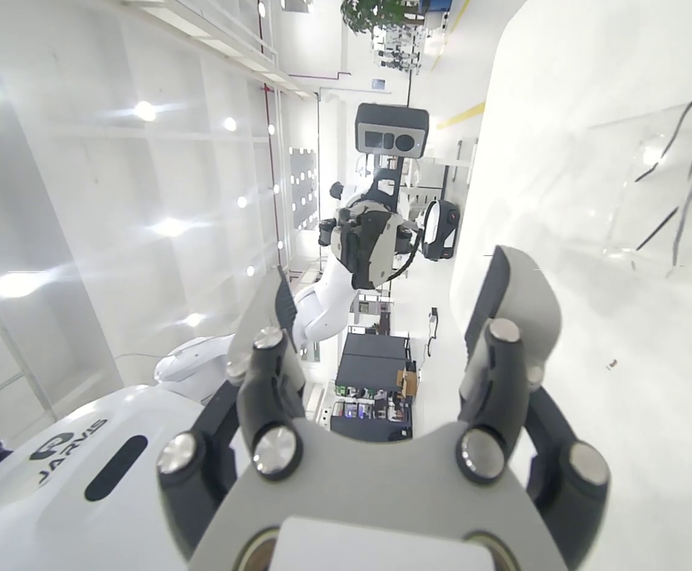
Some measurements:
Q1. In this picture, how far from the camera is the point at x=363, y=55, in metres? Use a full sentence.
A1. The distance between the camera and the point at x=363, y=55 comes out to 5.67 m.

Q2. From where the camera is, is the point at x=78, y=539 the more distant one compared to the point at x=101, y=118?
A2. No.

Q3. For this image, determine the depth of the point at x=621, y=410. Report lengths in metres. Use a full sentence.
A3. The point at x=621, y=410 is at a depth of 0.18 m.

Q4. Which has the larger depth value, the point at x=208, y=35 or the point at x=74, y=218? Use a full sentence.
A4. From the camera's viewpoint, the farther of the point at x=208, y=35 and the point at x=74, y=218 is the point at x=208, y=35.

Q5. Estimate the distance between the camera and the point at x=207, y=364. Report lengths in metres. Use a full sentence.
A5. Along the camera's viewing axis, the point at x=207, y=364 is 0.58 m out.

Q6. Find the real distance, not the image one, between the point at x=621, y=410 and the point at x=101, y=118. Report lengths in metres. Use a full sentence.
A6. The point at x=621, y=410 and the point at x=101, y=118 are 5.42 m apart.

Q7. Between the point at x=363, y=55 and the point at x=207, y=364, what's the distance, in metres? Use a full sentence.
A7. The actual distance between the point at x=363, y=55 and the point at x=207, y=364 is close to 7.45 m.

